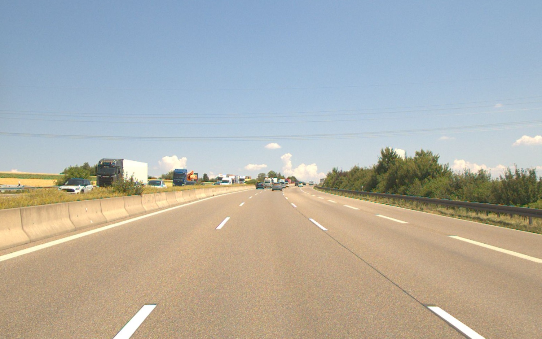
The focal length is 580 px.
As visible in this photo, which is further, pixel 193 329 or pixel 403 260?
pixel 403 260

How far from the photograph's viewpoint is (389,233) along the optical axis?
18.8 m

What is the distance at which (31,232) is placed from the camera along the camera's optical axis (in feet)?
46.5

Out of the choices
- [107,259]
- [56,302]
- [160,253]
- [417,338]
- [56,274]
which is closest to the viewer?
[417,338]

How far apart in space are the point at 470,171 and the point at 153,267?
3660 cm

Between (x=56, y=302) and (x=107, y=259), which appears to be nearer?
(x=56, y=302)

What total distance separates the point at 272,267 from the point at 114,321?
464cm

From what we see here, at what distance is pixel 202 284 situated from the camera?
28.9 feet

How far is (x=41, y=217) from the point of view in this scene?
15011 mm

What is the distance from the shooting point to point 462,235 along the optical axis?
731 inches

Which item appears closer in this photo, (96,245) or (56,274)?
(56,274)

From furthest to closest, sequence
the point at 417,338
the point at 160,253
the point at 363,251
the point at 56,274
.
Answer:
the point at 363,251
the point at 160,253
the point at 56,274
the point at 417,338

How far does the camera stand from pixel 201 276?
9.54 metres

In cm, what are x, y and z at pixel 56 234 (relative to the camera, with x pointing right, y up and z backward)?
(-575, -165, -1554)

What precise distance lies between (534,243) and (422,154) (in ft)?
143

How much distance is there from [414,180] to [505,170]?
20.0m

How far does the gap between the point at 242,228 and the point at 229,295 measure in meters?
11.8

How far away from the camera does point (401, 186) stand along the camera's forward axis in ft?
194

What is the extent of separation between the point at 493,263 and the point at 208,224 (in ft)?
38.0

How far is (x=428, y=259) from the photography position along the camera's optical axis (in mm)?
12439

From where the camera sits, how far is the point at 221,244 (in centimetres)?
1466

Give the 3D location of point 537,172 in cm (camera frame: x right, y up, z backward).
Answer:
(1513, -19, -3313)

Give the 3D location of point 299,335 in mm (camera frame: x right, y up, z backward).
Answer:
(294, -1629, -5975)
